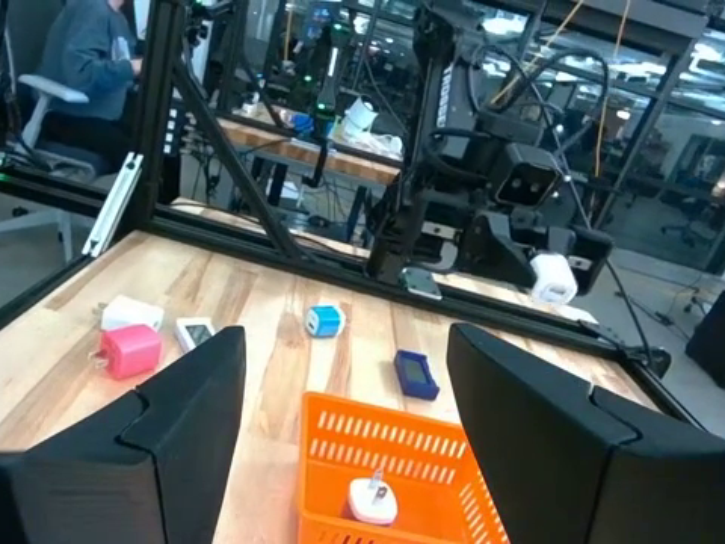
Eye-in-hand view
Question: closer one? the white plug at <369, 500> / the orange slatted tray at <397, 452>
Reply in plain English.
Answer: The white plug is closer to the camera.

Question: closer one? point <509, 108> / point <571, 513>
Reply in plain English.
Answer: Point <571, 513> is closer to the camera.

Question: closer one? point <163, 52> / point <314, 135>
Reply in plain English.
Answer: Point <163, 52> is closer to the camera.

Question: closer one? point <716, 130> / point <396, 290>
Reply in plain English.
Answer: Point <396, 290> is closer to the camera.

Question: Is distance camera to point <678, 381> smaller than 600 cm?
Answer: yes

